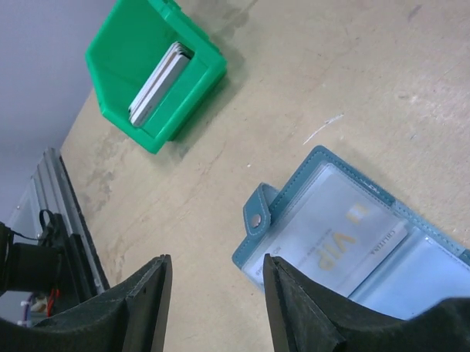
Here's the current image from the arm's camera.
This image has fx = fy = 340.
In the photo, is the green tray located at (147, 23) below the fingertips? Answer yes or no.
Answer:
No
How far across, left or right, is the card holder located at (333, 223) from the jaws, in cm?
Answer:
Right by 7.0 centimetres
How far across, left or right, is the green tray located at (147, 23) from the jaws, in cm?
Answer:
Left by 9.0 centimetres
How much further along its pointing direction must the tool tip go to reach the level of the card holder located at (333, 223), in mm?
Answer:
Roughly 43 millimetres
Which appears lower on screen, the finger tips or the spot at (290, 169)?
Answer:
The finger tips
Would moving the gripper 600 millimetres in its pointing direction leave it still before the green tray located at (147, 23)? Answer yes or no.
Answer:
No
